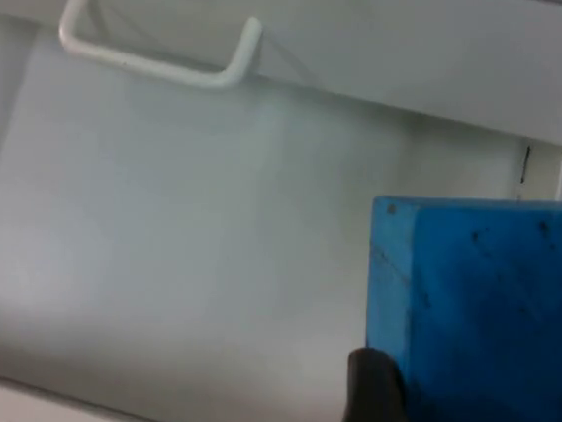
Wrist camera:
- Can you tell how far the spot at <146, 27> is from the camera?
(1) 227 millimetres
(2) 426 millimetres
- (1) 227 millimetres
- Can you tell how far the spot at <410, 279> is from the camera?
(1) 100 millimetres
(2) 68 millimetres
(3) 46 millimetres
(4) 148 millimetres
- (1) 100 millimetres
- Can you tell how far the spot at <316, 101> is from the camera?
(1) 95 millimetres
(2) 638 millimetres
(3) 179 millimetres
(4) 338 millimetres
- (4) 338 millimetres
